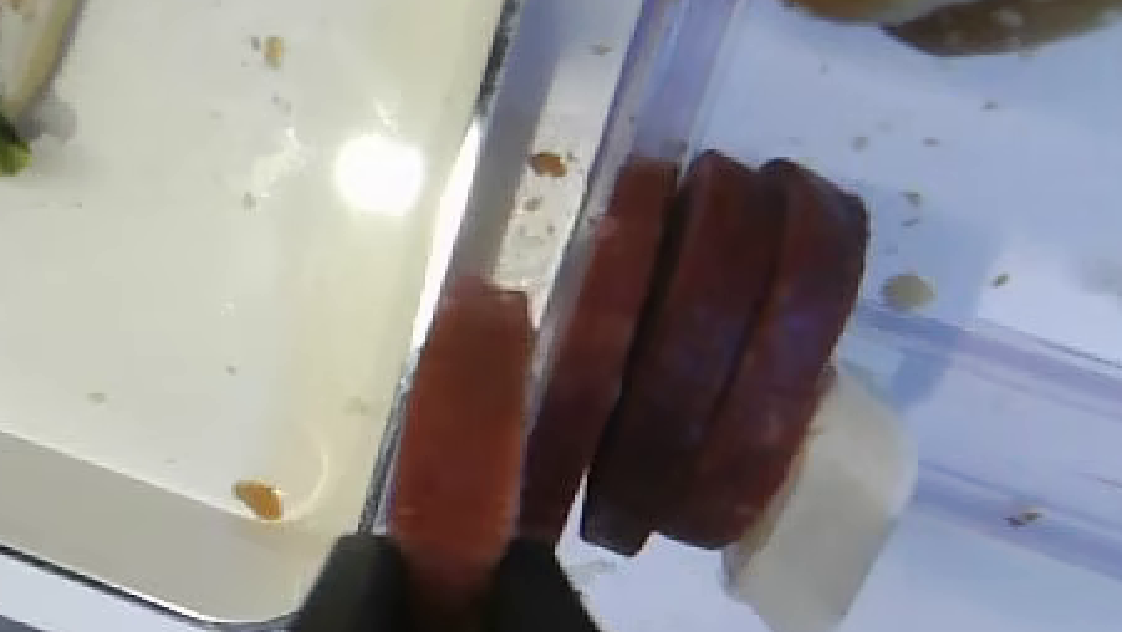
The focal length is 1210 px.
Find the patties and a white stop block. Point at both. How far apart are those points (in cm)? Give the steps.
Patties: at (715, 359), depth ≈ 16.0 cm
White stop block: at (814, 508), depth ≈ 17.1 cm
Offset across the image ≈ 2.7 cm
Depth offset = 17.1 − 16.0 = 1.1 cm
Straight-line distance = √(offset across the image² + depth offset²) = √(2.7² + 1.1²) = 2.9 cm
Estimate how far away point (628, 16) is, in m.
0.20
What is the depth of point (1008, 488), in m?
0.22
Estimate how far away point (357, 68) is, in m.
0.21
